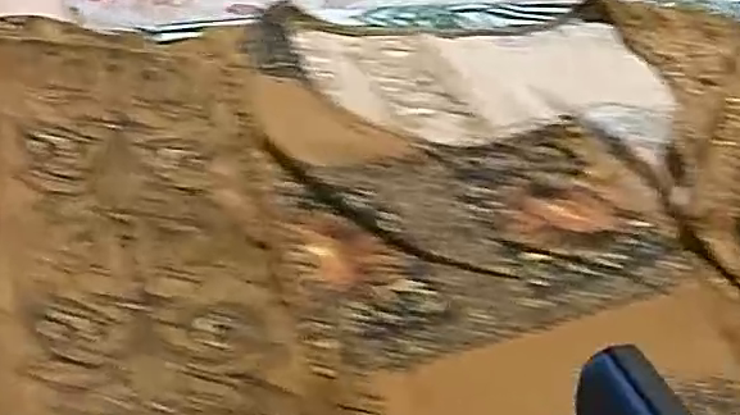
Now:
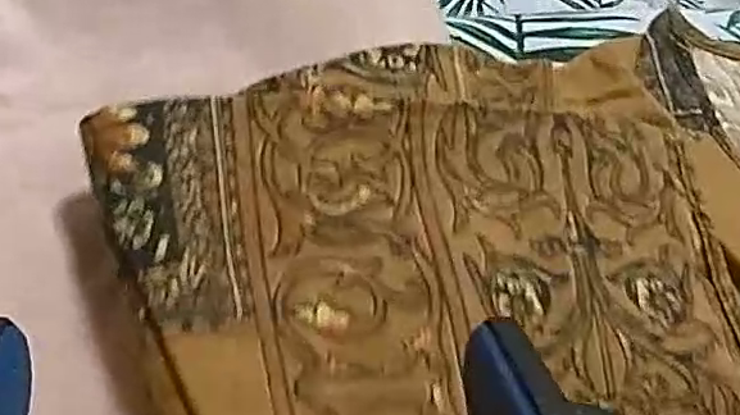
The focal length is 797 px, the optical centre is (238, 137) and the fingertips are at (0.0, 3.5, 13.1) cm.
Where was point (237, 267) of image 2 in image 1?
out of view
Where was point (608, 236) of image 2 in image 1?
[144, 121]
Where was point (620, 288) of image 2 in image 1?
[146, 151]
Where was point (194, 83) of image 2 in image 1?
out of view
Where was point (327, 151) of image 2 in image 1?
out of view
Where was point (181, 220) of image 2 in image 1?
out of view
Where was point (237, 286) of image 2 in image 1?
out of view
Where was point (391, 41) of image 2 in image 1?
[6, 14]
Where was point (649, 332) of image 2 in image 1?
[162, 175]
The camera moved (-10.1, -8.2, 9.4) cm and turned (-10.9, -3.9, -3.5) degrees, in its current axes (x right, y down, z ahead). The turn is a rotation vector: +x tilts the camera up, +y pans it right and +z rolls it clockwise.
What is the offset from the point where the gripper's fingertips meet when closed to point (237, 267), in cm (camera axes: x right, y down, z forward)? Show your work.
Match in image 1: out of view, so can't triangulate
Estimated depth: about 14.1 cm
Right of the camera = (x - centre x) * depth / focal length = (237 - 238) * 14.1 / 797 = 0.0 cm
Down from the camera = (y - centre y) * depth / focal length = (267 - 137) * 14.1 / 797 = 2.3 cm
Offset = (right, down, depth) - fingertips = (0.0, 2.3, 14.1) - (0.0, 3.5, 13.1) = (0.0, -1.2, 1.0) cm
If I closed now, would that point be between the fingertips? maybe
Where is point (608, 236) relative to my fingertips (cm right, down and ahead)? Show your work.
Match in image 1: (144, 121)
Lens distortion: too large to triangulate
Estimated depth: about 17.4 cm
Right of the camera: about 8.8 cm
Down from the camera: about 2.4 cm
Offset = (right, down, depth) - fingertips = (8.8, 2.4, 17.4) - (0.0, 3.5, 13.1) = (8.8, -1.1, 4.3) cm
If I closed now, would that point be between the fingertips? no
